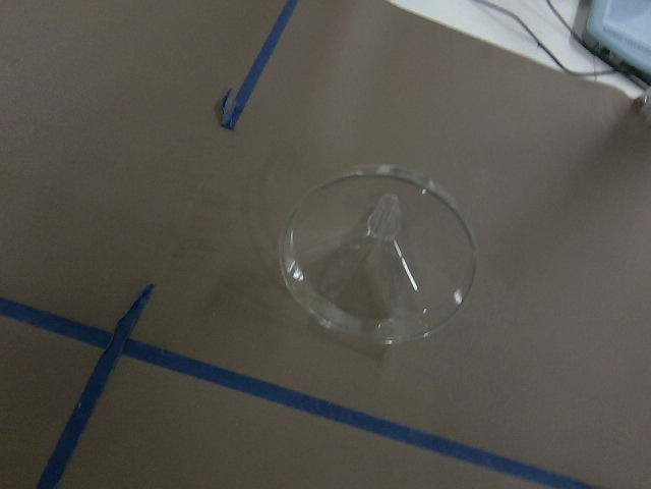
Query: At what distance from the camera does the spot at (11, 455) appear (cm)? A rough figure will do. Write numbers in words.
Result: Twenty-four centimetres.
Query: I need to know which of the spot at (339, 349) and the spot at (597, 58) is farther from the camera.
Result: The spot at (597, 58).
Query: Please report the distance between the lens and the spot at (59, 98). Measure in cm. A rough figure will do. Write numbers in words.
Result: Thirty-three centimetres.
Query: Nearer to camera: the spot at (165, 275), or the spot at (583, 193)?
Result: The spot at (165, 275).
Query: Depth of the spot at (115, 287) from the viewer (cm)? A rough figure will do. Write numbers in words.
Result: Twenty-eight centimetres.
